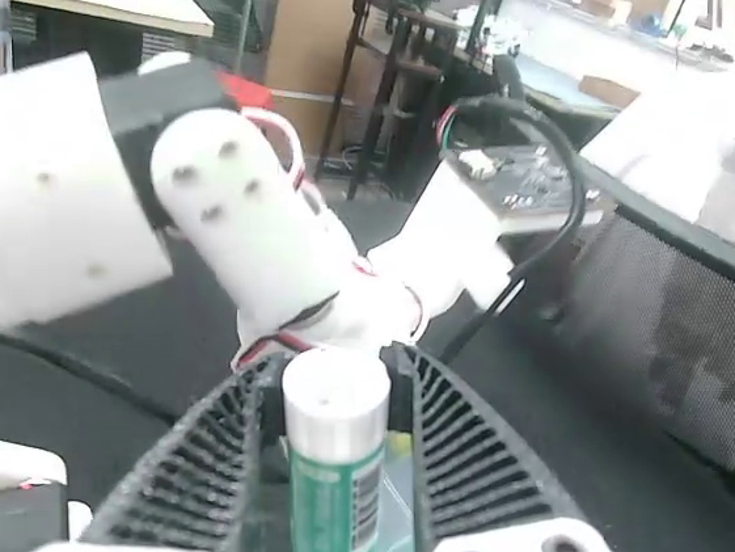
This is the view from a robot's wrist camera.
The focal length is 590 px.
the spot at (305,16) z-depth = 2.18 m
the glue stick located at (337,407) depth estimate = 0.11 m
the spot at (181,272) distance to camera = 0.57 m
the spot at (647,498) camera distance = 0.48 m
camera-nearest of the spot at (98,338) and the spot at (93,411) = The spot at (93,411)
